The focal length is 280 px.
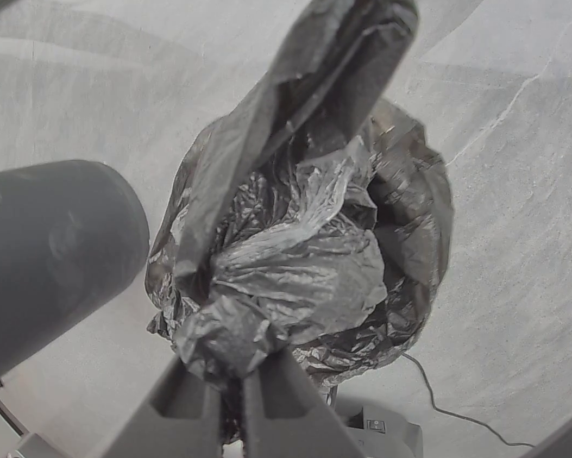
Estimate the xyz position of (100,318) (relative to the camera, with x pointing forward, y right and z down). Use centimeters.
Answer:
(72.3, -52.7, 29.2)

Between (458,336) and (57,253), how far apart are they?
0.680 meters

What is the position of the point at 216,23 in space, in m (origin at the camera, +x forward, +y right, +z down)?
(0.369, -0.104, -0.331)

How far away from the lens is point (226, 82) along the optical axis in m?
0.407

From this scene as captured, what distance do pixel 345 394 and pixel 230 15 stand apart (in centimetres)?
76.4

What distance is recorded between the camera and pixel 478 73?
0.331 meters

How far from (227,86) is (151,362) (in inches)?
29.47

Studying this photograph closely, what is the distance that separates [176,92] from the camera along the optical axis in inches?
16.88

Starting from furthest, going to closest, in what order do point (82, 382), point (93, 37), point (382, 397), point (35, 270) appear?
1. point (82, 382)
2. point (382, 397)
3. point (93, 37)
4. point (35, 270)

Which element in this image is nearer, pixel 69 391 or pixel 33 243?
pixel 33 243

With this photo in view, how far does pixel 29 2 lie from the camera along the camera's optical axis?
398 millimetres

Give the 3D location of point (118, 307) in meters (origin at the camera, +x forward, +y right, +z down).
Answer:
(0.677, -0.435, 0.231)

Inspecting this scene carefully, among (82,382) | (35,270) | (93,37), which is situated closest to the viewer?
(35,270)

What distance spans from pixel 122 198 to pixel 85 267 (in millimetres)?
162

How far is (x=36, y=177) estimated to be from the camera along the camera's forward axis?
345mm

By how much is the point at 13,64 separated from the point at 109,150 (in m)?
0.509

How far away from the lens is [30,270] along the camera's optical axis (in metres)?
0.291

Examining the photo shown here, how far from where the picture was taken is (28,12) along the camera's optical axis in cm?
41.1

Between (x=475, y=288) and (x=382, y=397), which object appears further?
(x=382, y=397)

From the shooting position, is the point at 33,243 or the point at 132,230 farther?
the point at 132,230

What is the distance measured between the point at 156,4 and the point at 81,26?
0.733 ft

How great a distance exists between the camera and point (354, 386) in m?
0.581

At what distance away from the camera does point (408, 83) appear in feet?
1.174
